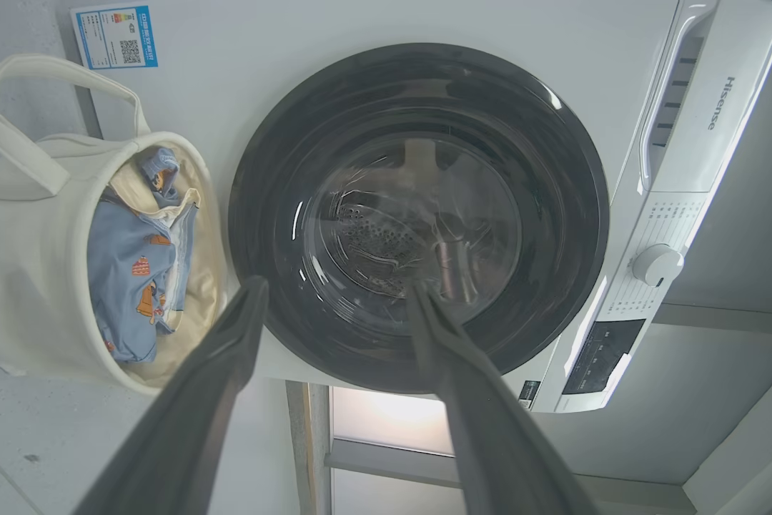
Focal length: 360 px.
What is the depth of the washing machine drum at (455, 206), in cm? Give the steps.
True size ≈ 47.2 cm
Edge pixels: (233, 258), (602, 173)
Apparent size = √((602 − 233)² + (258 − 173)²) = 379 px
Depth = focal length × true size ÷ apparent size = 360 × 47.2 ÷ 379 = 44.8 cm
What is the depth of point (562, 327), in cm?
47.8
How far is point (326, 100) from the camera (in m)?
0.407
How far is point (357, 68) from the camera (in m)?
0.386
